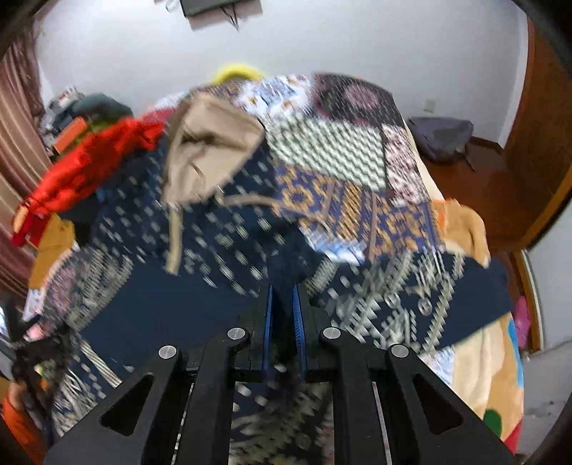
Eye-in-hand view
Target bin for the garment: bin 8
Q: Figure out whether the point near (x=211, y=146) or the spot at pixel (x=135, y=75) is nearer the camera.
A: the point near (x=211, y=146)
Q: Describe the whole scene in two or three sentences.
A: A bed with a patchwork-style patterned cover is strewn with clothes and fabric, including a large dark patterned garment with beige parts and a bright red cloth on the left. Behind it is a plain light wall, with a dark grey bag near the corner and brown wood at the right. Black gripper fingers reach in from the bottom of the view.
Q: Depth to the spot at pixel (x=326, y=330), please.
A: about 7.7 centimeters
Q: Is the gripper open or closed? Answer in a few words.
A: Slightly open
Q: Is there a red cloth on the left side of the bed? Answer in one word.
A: Yes
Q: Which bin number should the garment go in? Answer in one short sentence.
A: The garment should go in bin 8.
